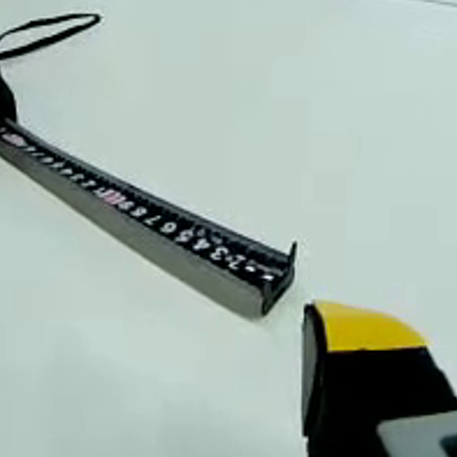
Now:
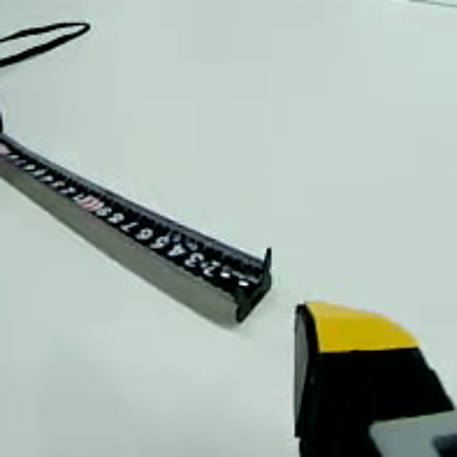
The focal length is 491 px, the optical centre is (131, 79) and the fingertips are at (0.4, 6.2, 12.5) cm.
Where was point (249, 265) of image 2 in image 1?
[274, 259]
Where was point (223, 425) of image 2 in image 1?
[239, 421]
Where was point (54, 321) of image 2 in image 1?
[77, 315]
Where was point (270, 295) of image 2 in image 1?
[292, 290]
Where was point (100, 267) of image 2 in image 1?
[122, 261]
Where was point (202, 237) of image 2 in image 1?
[227, 231]
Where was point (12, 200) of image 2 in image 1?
[31, 193]
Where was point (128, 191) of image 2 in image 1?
[148, 185]
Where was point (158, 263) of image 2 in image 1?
[183, 256]
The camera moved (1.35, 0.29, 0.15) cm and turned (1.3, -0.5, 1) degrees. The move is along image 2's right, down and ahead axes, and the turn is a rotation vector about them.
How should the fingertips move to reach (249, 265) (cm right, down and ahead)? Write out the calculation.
Match in image 1: (274, 259)
Lens distortion: too large to triangulate
Depth by eye ≈ 18.3 cm
Right of the camera ≈ 4.7 cm
Down from the camera ≈ 7.5 cm
From the fingertips = (right, down, depth) - fingertips = (4.7, 7.5, 18.3) - (0.4, 6.2, 12.5) = (4.3, 1.3, 5.8) cm
Is that point where the fingertips would close? no
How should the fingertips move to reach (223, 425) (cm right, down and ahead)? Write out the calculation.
Match in image 1: (239, 421)
Lens distortion: too large to triangulate
Depth by eye ≈ 13.4 cm
Right of the camera ≈ 3.1 cm
Down from the camera ≈ 11.7 cm
From the fingertips = (right, down, depth) - fingertips = (3.1, 11.7, 13.4) - (0.4, 6.2, 12.5) = (2.7, 5.5, 0.9) cm
Is that point where the fingertips would close? no
